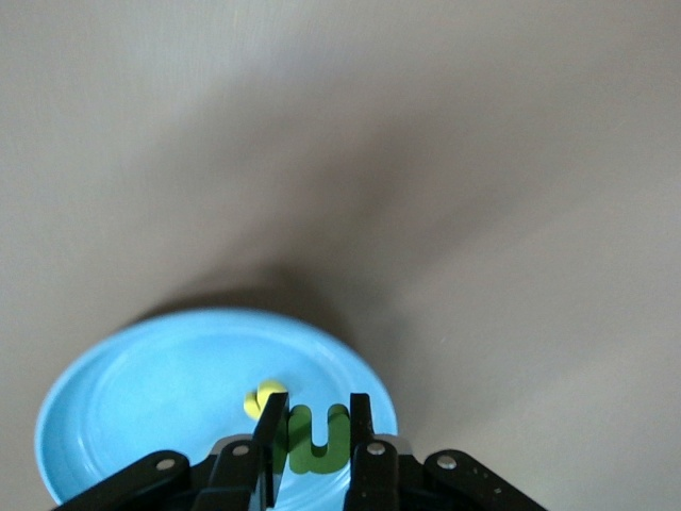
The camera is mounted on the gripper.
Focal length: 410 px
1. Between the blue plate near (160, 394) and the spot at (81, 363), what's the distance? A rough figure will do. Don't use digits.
two inches
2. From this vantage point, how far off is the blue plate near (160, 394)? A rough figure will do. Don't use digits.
nine inches
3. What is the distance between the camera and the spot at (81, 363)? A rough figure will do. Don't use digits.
eight inches
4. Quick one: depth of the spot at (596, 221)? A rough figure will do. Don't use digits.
nine inches
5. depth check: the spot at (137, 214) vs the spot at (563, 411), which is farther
the spot at (563, 411)
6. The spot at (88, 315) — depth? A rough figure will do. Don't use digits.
eight inches
